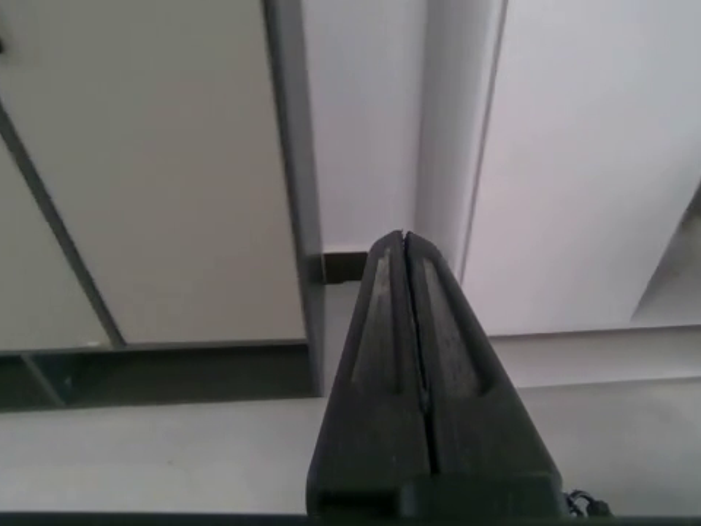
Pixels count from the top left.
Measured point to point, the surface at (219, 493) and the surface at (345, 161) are 18.6 inches apart.
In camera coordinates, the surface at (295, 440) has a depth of 24.4 inches.
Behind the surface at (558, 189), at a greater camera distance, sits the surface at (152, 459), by 6.0 inches.
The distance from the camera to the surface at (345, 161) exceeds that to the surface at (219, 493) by 5.6 inches.
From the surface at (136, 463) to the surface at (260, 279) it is 11.9 inches.
